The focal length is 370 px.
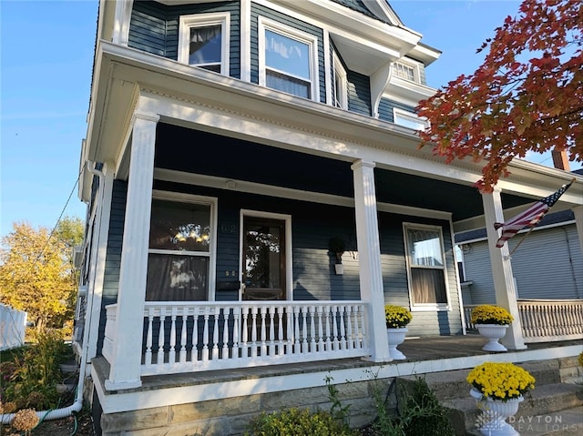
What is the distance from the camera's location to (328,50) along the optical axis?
22.0ft

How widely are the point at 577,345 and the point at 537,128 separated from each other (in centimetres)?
385

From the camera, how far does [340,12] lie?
22.0ft

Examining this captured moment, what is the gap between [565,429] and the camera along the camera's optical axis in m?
3.36

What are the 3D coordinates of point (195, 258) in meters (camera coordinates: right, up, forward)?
(-1.40, -0.58, 5.42)

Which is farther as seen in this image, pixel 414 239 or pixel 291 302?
pixel 414 239

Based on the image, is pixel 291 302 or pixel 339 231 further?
pixel 339 231

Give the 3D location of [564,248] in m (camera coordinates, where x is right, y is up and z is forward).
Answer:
(8.38, -0.95, 11.42)

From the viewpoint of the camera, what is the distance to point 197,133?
4211mm

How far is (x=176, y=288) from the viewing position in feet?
17.1

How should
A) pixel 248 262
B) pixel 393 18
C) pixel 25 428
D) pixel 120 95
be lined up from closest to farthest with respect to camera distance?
pixel 25 428, pixel 120 95, pixel 248 262, pixel 393 18

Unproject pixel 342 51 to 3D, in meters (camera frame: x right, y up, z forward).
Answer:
(1.01, 3.27, 7.30)

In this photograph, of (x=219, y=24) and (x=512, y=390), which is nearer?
(x=512, y=390)

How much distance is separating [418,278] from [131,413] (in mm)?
6107

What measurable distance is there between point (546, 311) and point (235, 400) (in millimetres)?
5317

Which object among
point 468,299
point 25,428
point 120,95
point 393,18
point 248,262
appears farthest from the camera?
point 468,299

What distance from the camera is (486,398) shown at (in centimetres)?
318

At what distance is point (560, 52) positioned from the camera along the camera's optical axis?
3.42 metres

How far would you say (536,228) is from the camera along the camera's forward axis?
39.1 feet

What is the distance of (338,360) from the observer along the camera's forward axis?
164 inches

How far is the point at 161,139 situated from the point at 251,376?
285 centimetres

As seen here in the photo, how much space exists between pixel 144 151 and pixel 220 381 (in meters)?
2.15

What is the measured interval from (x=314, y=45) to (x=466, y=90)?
3.64 m
